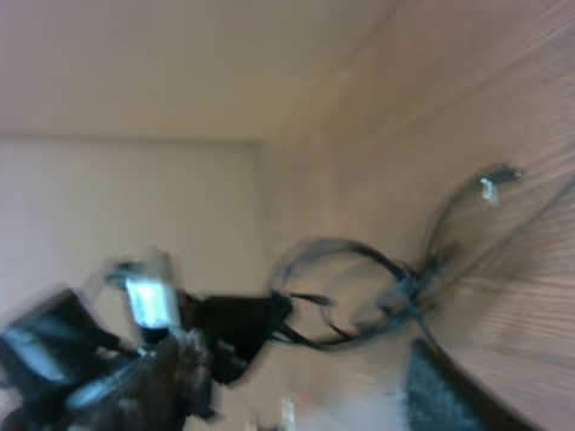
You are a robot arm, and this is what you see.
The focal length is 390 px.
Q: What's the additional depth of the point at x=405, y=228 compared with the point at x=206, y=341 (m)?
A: 0.239
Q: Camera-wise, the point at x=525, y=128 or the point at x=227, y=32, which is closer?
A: point at x=525, y=128
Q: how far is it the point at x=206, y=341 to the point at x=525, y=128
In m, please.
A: 0.352
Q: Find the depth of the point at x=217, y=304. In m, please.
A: 0.331
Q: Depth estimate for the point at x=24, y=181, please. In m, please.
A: 0.887
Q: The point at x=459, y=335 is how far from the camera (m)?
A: 0.461
